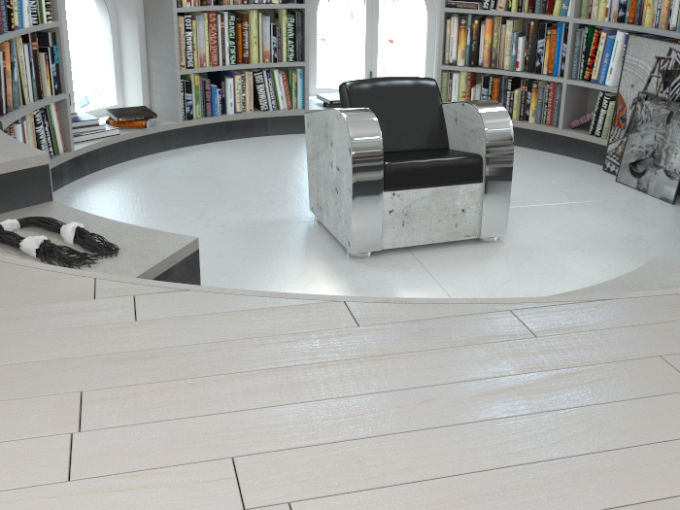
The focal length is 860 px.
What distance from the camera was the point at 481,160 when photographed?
13.2 feet

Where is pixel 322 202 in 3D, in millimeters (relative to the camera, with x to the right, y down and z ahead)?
(-88, -261, 4272)

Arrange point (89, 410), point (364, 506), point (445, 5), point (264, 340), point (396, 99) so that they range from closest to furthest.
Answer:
1. point (364, 506)
2. point (89, 410)
3. point (264, 340)
4. point (396, 99)
5. point (445, 5)

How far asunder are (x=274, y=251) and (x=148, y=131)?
6.16 ft

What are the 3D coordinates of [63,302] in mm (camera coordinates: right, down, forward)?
(-597, 102, 1897)

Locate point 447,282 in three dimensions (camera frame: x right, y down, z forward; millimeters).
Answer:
(468, 118, 3740)

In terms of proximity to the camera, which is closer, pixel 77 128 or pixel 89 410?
pixel 89 410

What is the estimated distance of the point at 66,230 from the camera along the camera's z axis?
2.69 meters

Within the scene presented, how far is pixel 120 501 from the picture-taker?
4.18 ft

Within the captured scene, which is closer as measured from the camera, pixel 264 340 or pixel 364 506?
pixel 364 506

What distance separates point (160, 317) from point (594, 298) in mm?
962

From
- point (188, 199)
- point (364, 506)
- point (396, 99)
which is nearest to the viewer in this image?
point (364, 506)

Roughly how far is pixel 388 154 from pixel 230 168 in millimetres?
1457

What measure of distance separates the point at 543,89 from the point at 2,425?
4896 millimetres

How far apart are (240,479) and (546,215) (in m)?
3.54

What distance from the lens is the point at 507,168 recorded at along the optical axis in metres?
4.05

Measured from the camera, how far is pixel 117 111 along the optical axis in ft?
18.2

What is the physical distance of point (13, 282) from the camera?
6.54 ft

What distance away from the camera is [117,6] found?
5.66m

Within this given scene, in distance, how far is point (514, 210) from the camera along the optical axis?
15.3 feet

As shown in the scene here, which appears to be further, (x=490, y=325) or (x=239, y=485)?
(x=490, y=325)

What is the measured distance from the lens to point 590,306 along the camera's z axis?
6.24ft

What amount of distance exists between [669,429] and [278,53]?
16.0ft
